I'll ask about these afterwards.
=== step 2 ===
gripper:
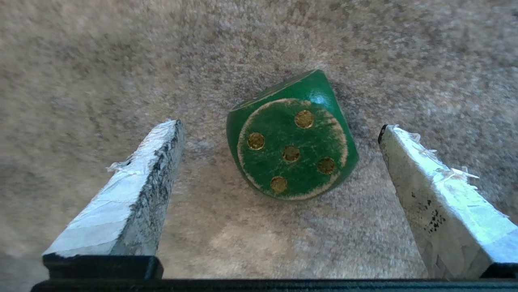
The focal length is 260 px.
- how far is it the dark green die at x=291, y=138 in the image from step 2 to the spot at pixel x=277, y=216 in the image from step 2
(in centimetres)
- 9.3 cm
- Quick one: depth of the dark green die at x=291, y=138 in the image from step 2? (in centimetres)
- 10.9 cm
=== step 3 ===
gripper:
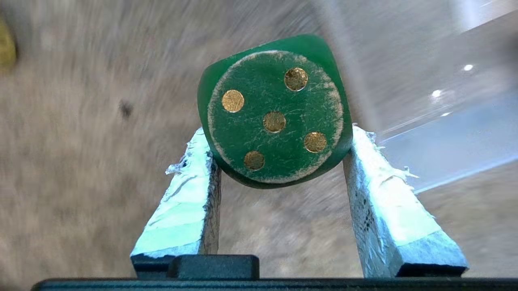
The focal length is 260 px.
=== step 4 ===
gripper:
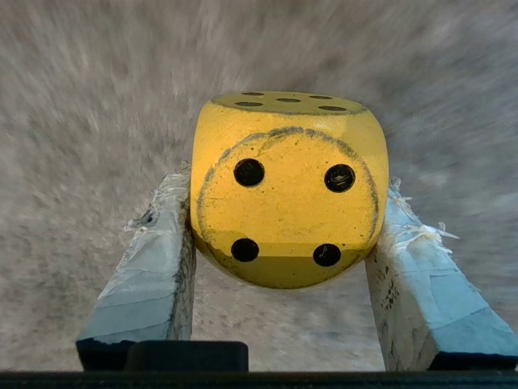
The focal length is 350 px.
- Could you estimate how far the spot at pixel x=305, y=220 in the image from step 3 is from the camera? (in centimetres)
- 31.2 cm
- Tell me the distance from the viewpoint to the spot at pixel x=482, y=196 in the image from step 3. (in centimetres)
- 28.9 cm
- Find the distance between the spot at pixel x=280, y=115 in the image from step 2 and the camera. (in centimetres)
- 10.7 cm
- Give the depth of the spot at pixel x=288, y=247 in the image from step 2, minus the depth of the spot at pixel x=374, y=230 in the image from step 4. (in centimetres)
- 9.5 cm
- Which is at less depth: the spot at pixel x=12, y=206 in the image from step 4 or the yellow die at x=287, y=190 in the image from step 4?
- The yellow die at x=287, y=190 in the image from step 4
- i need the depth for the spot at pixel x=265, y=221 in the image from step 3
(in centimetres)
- 31.5 cm
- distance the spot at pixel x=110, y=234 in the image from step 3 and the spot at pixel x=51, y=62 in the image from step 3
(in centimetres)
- 21.3 cm
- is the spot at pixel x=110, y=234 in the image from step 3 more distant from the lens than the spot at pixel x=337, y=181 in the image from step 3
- Yes
